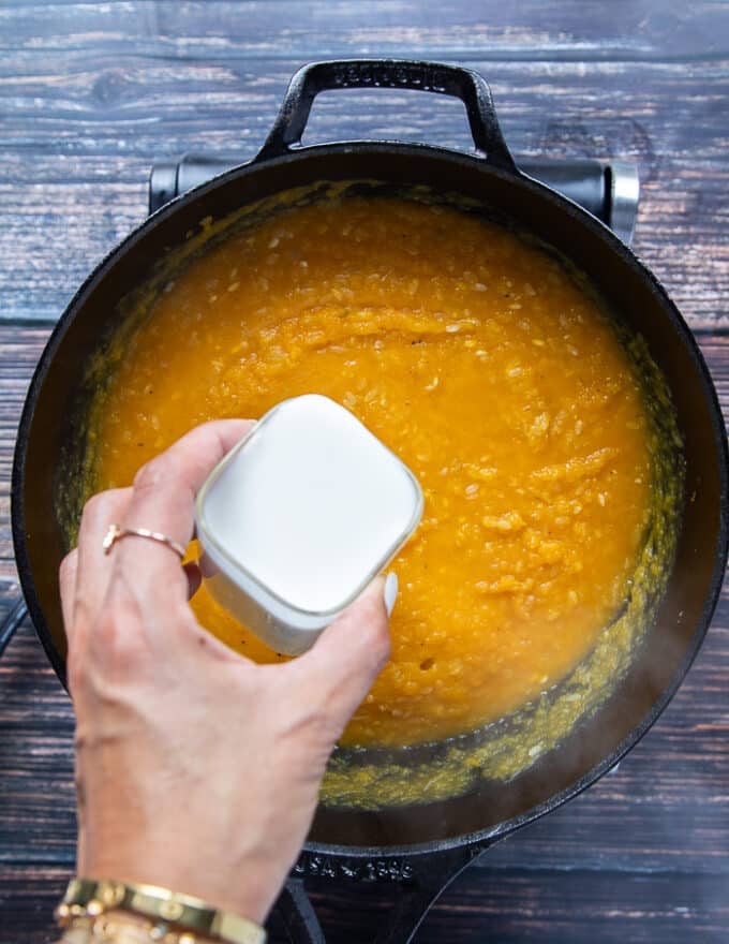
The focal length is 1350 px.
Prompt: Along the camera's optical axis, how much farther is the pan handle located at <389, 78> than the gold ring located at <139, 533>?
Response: ~0.084 m

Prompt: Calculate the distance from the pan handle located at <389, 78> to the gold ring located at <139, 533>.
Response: ~0.201 m

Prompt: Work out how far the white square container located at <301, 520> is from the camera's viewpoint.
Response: ~0.439 m

